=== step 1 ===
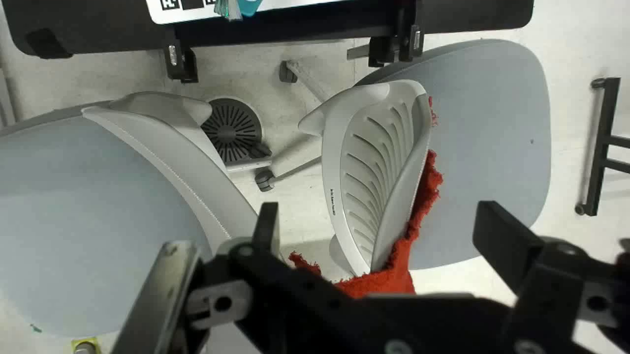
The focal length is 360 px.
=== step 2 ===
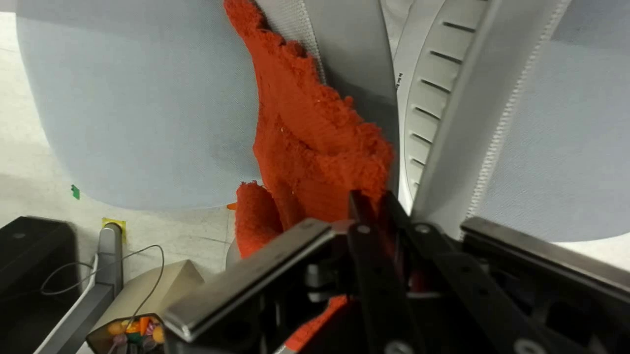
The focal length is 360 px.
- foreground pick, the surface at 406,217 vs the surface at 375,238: the surface at 375,238
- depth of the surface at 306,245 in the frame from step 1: 137 centimetres
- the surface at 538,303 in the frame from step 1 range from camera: 9 centimetres
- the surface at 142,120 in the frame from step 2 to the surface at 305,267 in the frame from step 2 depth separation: 57 centimetres
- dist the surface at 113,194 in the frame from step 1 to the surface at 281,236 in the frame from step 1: 70 centimetres
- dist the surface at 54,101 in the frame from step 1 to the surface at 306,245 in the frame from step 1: 92 centimetres
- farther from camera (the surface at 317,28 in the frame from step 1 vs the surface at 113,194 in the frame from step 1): the surface at 113,194 in the frame from step 1
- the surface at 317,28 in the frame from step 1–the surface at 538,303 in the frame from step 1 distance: 38 centimetres
